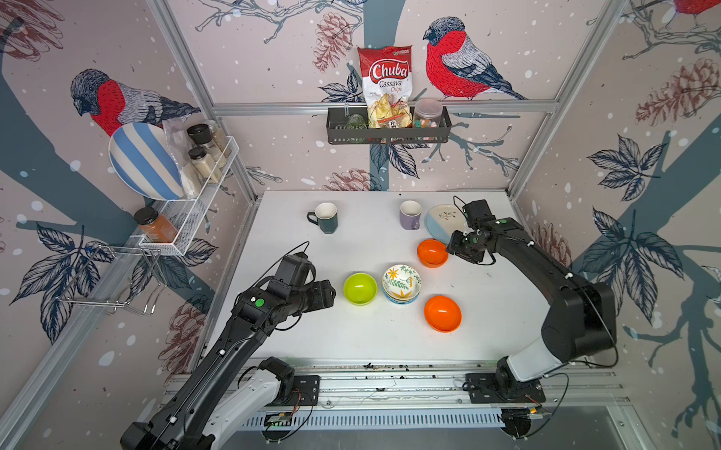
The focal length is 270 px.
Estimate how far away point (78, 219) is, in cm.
54.3
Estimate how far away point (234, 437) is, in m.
0.514
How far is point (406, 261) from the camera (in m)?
1.007
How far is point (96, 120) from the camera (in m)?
0.583
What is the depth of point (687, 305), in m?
0.595
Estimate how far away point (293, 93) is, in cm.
93.5
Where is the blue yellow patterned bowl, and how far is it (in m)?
(398, 302), 0.845 m
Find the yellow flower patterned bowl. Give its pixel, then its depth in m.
(400, 282), 0.903 m
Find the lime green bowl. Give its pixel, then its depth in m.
(360, 288), 0.912 m
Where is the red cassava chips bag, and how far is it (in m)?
(386, 70), 0.803 m
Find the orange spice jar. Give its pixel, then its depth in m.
(154, 227), 0.621 m
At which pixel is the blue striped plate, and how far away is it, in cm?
(141, 154), 67.6 cm
